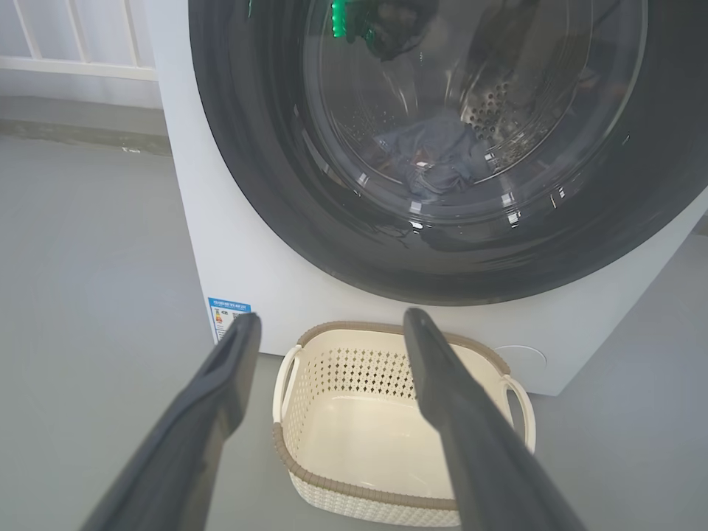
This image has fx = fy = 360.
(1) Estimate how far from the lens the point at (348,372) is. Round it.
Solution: 54 centimetres, roughly.
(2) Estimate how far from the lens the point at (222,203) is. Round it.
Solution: 41 centimetres, roughly.
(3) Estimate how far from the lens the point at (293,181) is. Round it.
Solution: 36 centimetres, roughly.
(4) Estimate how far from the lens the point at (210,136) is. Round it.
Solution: 36 centimetres, roughly.
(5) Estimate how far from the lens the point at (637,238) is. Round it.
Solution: 34 centimetres, roughly.
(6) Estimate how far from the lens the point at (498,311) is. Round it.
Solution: 47 centimetres, roughly.
